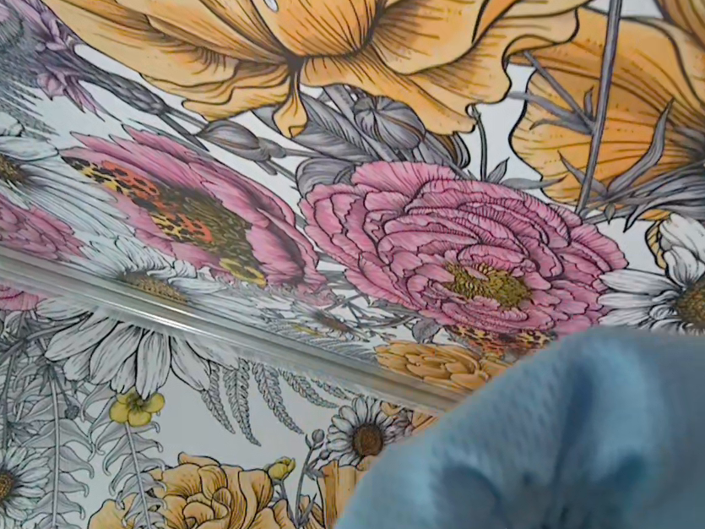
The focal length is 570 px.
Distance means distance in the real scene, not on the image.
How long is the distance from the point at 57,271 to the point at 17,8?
61.6 cm

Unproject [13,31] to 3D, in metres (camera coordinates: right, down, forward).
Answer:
(-0.222, -0.150, 0.465)

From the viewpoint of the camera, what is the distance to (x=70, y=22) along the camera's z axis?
429 millimetres

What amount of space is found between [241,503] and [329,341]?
0.262 meters

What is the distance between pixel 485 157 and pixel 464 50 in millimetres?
89

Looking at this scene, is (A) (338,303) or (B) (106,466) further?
(B) (106,466)

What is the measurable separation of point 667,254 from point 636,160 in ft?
0.364

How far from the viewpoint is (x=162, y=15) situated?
38.3cm

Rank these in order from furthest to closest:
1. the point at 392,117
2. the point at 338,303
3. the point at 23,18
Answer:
1. the point at 338,303
2. the point at 23,18
3. the point at 392,117

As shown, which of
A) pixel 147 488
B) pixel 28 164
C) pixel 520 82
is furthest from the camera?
pixel 147 488

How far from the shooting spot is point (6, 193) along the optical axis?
0.784m

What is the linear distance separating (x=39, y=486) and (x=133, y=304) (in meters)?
0.262

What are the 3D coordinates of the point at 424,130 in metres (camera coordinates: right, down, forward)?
(0.051, -0.083, 0.379)

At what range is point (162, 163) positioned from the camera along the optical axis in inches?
22.43

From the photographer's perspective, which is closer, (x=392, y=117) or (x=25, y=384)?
(x=392, y=117)

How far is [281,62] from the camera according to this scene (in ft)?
1.232

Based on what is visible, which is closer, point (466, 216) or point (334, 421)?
point (466, 216)

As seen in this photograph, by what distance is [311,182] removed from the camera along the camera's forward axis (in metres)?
0.501

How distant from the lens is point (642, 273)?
428mm

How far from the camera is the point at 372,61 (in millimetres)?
341

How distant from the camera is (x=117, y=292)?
0.994m

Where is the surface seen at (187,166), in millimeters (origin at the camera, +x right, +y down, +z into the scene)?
(-136, -81, 557)

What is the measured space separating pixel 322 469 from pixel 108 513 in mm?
299
